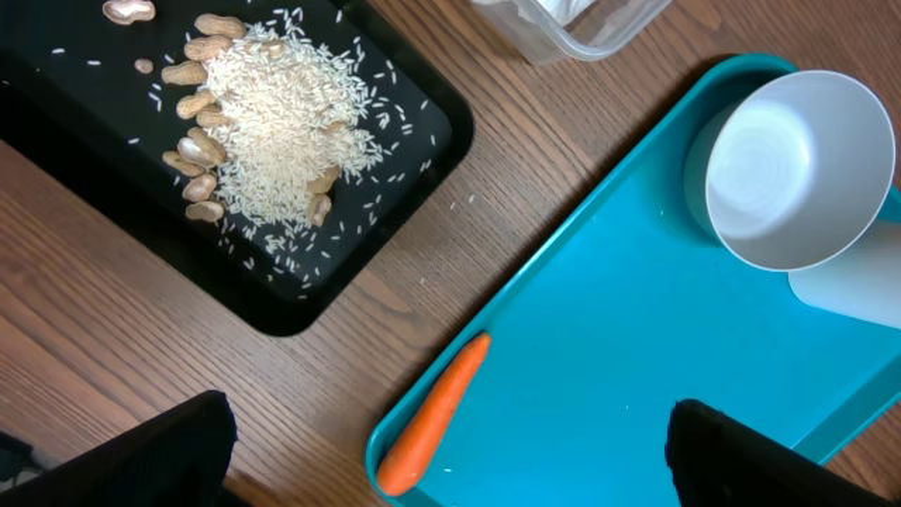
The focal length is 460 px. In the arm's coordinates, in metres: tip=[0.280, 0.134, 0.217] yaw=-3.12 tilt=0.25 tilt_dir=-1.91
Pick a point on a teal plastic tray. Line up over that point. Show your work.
Teal plastic tray: pixel (634, 321)
Going straight down, the gripper lands at: (420, 231)
Offset right in the image ≈ 0.158 m
Offset up in the image ≈ -0.068 m
Image right, in the arm's axes = (cos(yaw), sin(yaw)) = (cos(-3.12), sin(-3.12)) = (-1.000, -0.022)
Image up, in the arm's axes = (-sin(yaw), cos(yaw)) = (0.022, -1.000)
Move = offset right × image right + offset up × image up = 0.158 × (-1.000, -0.022) + (-0.068) × (0.022, -1.000) = (-0.159, 0.065) m
Target = tip + move = (0.280, 0.134) + (-0.159, 0.065) = (0.121, 0.199) m
Distance to move = √((-0.159)² + 0.065²) = 0.172 m
Lined up to begin with (within 0.02 m)? 0.172 ≥ 0.02, so no
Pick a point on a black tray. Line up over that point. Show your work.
Black tray: pixel (79, 107)
Going straight down, the gripper lands at: (420, 231)
Offset right in the image ≈ -0.208 m
Offset up in the image ≈ 0.079 m
Image right, in the arm's axes = (cos(yaw), sin(yaw)) = (cos(-3.12), sin(-3.12)) = (-1.000, -0.022)
Image up, in the arm's axes = (-sin(yaw), cos(yaw)) = (0.022, -1.000)
Move = offset right × image right + offset up × image up = -0.208 × (-1.000, -0.022) + 0.079 × (0.022, -1.000) = (0.210, -0.074) m
Target = tip + move = (0.280, 0.134) + (0.210, -0.074) = (0.490, 0.060) m
Distance to move = √(0.210² + (-0.074)²) = 0.223 m
Lined up to begin with (within 0.02 m)? 0.223 ≥ 0.02, so no
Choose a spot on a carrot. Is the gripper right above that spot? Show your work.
Carrot: pixel (404, 464)
Going straight down, the gripper lands at: (420, 231)
Offset right in the image ≈ -0.013 m
Offset up in the image ≈ -0.161 m
Image right, in the arm's axes = (cos(yaw), sin(yaw)) = (cos(-3.12), sin(-3.12)) = (-1.000, -0.022)
Image up, in the arm's axes = (-sin(yaw), cos(yaw)) = (0.022, -1.000)
Move = offset right × image right + offset up × image up = -0.013 × (-1.000, -0.022) + (-0.161) × (0.022, -1.000) = (0.009, 0.161) m
Target = tip + move = (0.280, 0.134) + (0.009, 0.161) = (0.289, 0.295) m
Distance to move = √(0.009² + 0.161²) = 0.161 m
Lined up (within 0.02 m)? 0.161 ≥ 0.02, so no
